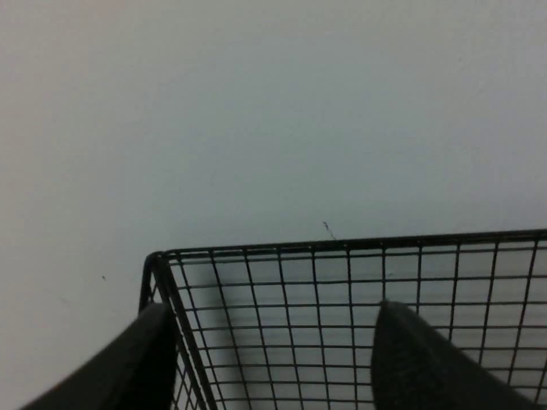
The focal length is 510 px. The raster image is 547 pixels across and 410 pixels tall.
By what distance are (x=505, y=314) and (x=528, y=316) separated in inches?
0.62

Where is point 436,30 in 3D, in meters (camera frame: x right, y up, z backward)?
(0.092, 0.099, -0.296)

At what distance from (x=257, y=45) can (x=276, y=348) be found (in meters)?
0.23

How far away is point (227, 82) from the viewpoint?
1.047 ft

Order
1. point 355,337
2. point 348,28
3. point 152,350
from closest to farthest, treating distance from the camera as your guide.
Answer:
1. point 152,350
2. point 348,28
3. point 355,337

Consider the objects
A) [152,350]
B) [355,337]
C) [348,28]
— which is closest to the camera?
[152,350]

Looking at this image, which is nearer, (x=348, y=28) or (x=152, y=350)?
(x=152, y=350)

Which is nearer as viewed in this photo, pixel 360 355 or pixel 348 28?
pixel 348 28

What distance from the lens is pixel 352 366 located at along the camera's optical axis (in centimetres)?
39.8

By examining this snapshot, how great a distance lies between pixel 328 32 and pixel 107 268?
0.24m

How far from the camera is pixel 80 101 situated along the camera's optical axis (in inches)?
13.12

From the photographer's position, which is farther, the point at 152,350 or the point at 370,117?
the point at 370,117

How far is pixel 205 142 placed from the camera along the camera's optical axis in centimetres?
33.7

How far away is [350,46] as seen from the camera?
0.997 feet

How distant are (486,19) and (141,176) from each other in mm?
234

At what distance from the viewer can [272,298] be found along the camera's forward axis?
1.240ft

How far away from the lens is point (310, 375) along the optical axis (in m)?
0.41

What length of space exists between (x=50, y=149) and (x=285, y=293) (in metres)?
0.19

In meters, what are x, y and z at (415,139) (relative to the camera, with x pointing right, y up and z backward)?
(0.089, 0.041, -0.324)

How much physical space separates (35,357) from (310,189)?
29.0 centimetres

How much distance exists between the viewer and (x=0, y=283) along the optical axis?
0.41 meters

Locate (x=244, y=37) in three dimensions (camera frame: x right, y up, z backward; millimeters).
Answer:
(-17, 99, -307)

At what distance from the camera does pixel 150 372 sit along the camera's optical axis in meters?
0.09
